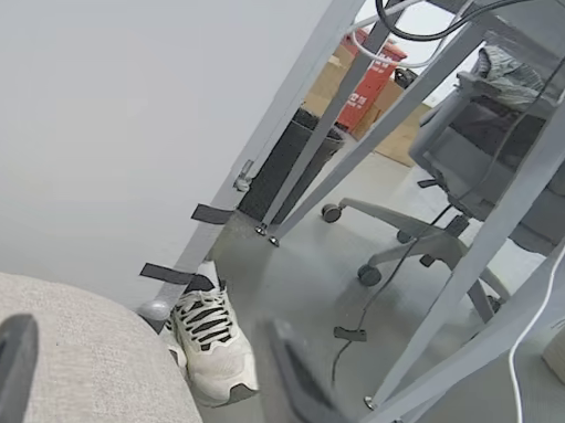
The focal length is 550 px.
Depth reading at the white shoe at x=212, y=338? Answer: 84.6 centimetres
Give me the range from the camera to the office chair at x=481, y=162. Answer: 140.0 centimetres
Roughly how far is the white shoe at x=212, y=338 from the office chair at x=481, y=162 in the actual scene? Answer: 82.3 centimetres
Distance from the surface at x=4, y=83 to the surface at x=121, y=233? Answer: 18.4 centimetres
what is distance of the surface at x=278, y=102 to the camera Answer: 52.4 centimetres
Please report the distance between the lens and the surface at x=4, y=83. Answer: 40.7 centimetres
